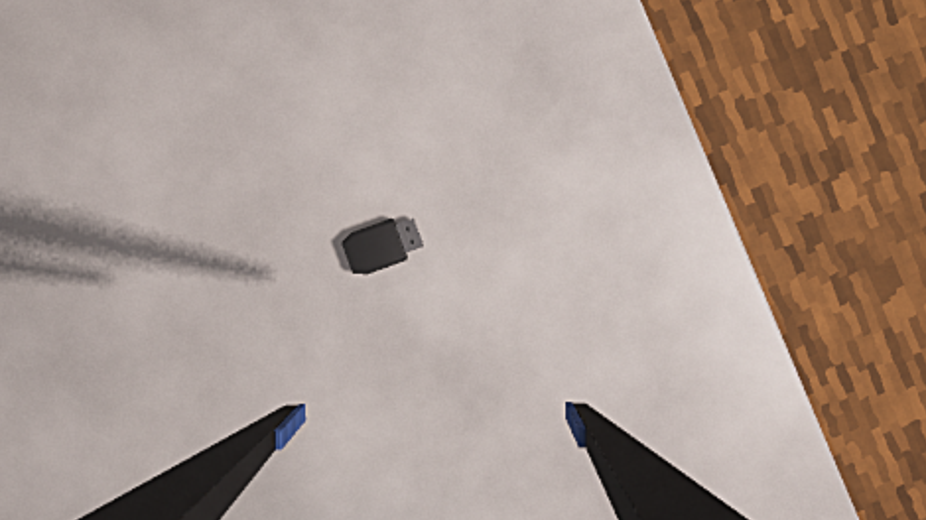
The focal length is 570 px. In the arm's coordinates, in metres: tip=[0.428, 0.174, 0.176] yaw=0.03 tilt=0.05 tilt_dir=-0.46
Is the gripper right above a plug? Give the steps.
Plug: pixel (381, 245)
Going straight down, the gripper lands at: (440, 312)
Gap right in the picture ≈ -0.027 m
Gap up in the picture ≈ 0.033 m
Picture right, in the arm's axes = (cos(yaw), sin(yaw)) = (cos(0.03), sin(0.03)) = (1.000, 0.030)
Picture up, in the arm's axes = (-sin(yaw), cos(yaw)) = (-0.030, 1.000)
Move = gap right × picture right + gap up × picture up = -0.027 × (1.000, 0.030) + 0.033 × (-0.030, 1.000) = (-0.028, 0.032) m
Target = tip + move = (0.428, 0.174) + (-0.028, 0.032) = (0.400, 0.206) m
Distance to move = √((-0.028)² + 0.032²) = 0.043 m
Lined up (within 0.02 m)? 0.043 ≥ 0.02, so no
